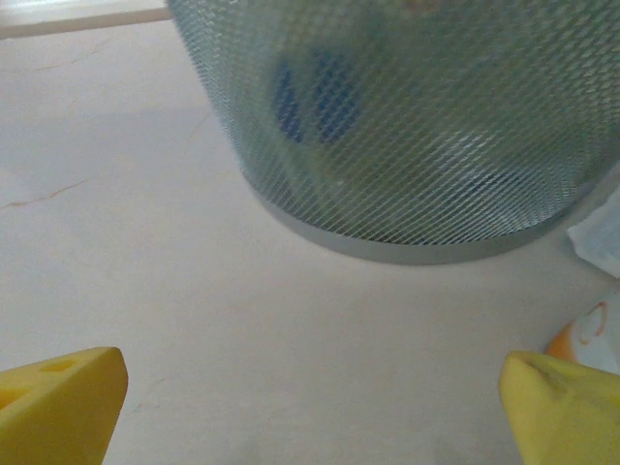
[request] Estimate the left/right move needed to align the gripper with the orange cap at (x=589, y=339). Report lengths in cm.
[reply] Close to 8.3cm right.
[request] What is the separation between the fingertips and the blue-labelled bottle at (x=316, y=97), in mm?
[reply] Approximately 77mm.
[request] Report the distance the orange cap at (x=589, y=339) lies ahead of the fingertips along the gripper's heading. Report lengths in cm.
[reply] Around 1.8cm forward.
